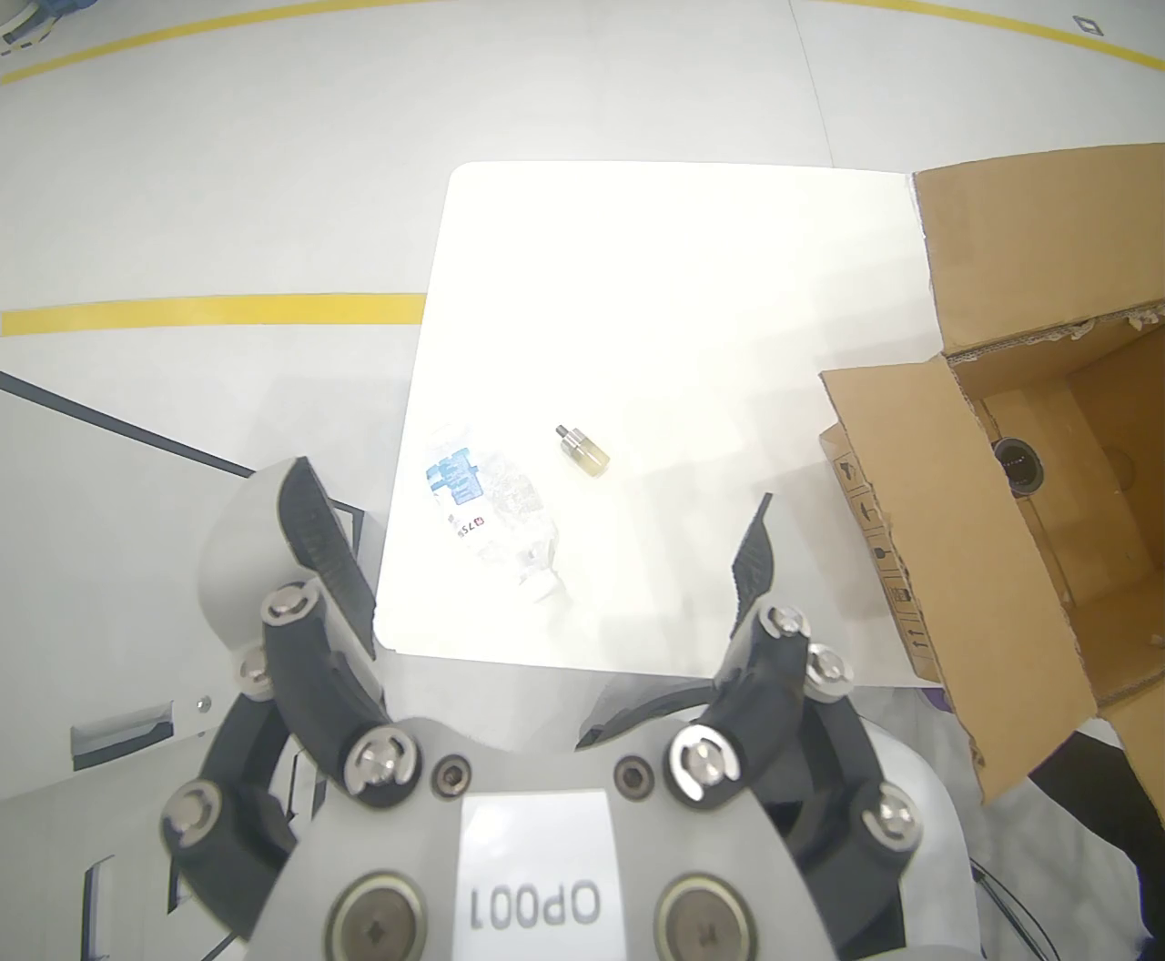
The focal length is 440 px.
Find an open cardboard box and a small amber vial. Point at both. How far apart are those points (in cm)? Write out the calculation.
Open cardboard box: at (991, 509), depth ≈ 24.3 cm
Small amber vial: at (583, 450), depth ≈ 42.6 cm
Difference across the image ≈ 23.5 cm
Depth difference = 42.6 − 24.3 = 18.3 cm
Distance = √(difference across the image² + depth difference²) = √(23.5² + 18.3²) = 29.8 cm
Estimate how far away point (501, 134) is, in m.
1.362
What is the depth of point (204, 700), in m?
0.540
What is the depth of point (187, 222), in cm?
133.0
